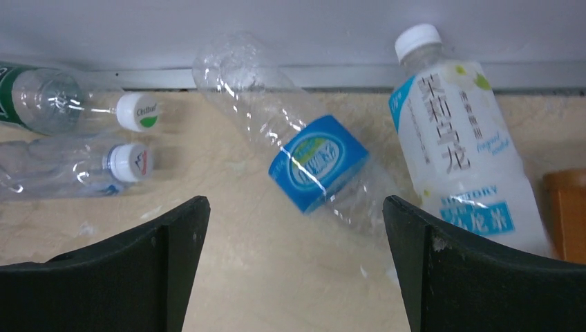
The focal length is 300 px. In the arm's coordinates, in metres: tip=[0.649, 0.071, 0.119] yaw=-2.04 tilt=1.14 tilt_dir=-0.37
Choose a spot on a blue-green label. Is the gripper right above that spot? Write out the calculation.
Blue-green label: pixel (320, 159)
Going straight down, the gripper lands at: (312, 210)
Offset right in the picture ≈ 0.008 m
Offset up in the picture ≈ 0.030 m
Picture right, in the arm's axes = (cos(yaw), sin(yaw)) = (cos(-2.04), sin(-2.04)) = (-0.452, -0.892)
Picture up, in the arm's axes = (-sin(yaw), cos(yaw)) = (0.892, -0.452)
Move = offset right · picture right + offset up · picture up = 0.008 · (-0.452, -0.892) + 0.030 · (0.892, -0.452) = (0.023, -0.021) m
Target = tip + move = (0.649, 0.071) + (0.023, -0.021) = (0.672, 0.050) m
Length of the move = √(0.023² + (-0.021)²) = 0.031 m
Lined up (within 0.02 m)? 0.031 ≥ 0.02, so no
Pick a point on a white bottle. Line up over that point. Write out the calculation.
White bottle: pixel (464, 162)
Going straight down, the gripper lands at: (312, 210)
Offset right in the picture ≈ 0.090 m
Offset up in the picture ≈ 0.023 m
Picture right, in the arm's axes = (cos(yaw), sin(yaw)) = (cos(-2.04), sin(-2.04)) = (-0.452, -0.892)
Picture up, in the arm's axes = (-sin(yaw), cos(yaw)) = (0.892, -0.452)
Move = offset right · picture right + offset up · picture up = 0.090 · (-0.452, -0.892) + 0.023 · (0.892, -0.452) = (-0.020, -0.091) m
Target = tip + move = (0.649, 0.071) + (-0.020, -0.091) = (0.629, -0.020) m
Length of the move = √((-0.020)² + (-0.091)²) = 0.093 m
Lined up before moving (within 0.02 m)? 0.093 ≥ 0.02, so no
